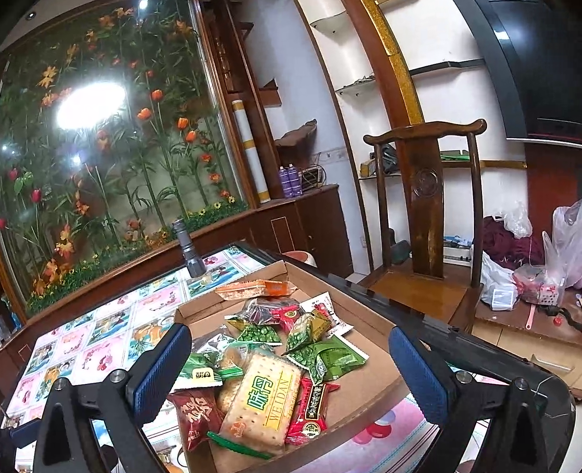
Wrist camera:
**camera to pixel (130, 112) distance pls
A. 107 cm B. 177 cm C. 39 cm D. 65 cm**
A. 107 cm

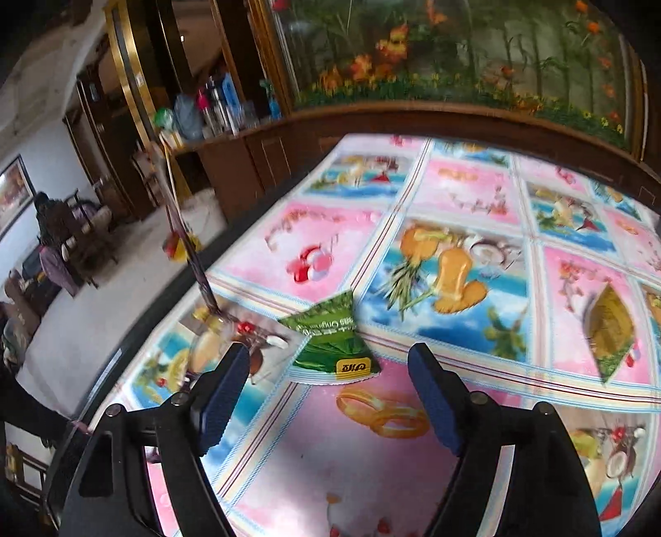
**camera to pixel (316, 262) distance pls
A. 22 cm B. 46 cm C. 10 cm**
A. 22 cm

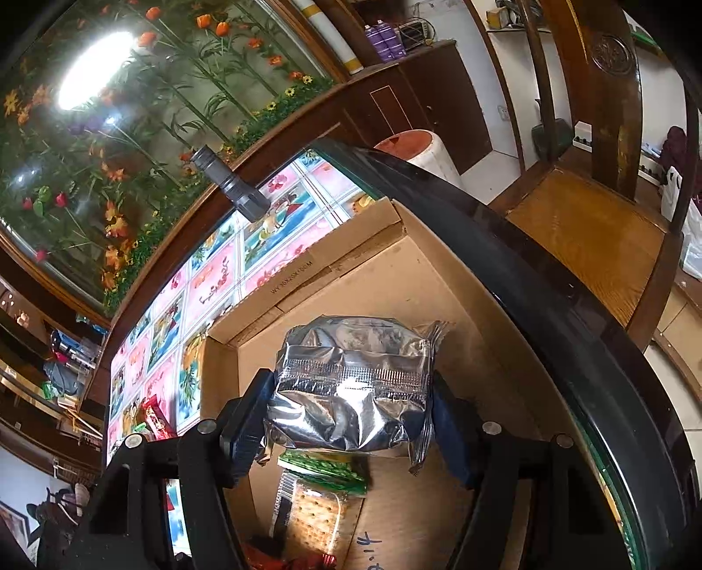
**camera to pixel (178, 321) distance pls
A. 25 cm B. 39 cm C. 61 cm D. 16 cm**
B. 39 cm

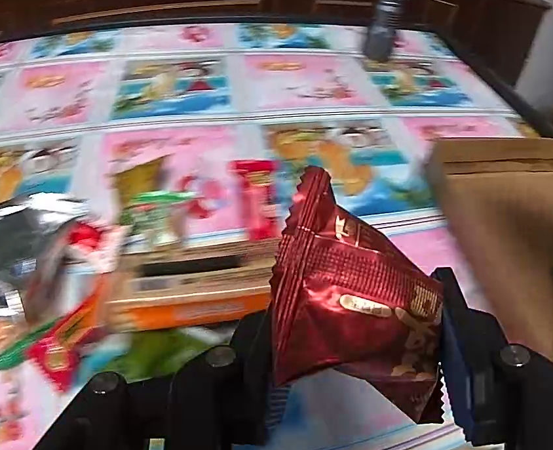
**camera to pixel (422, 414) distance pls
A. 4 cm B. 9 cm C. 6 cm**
B. 9 cm

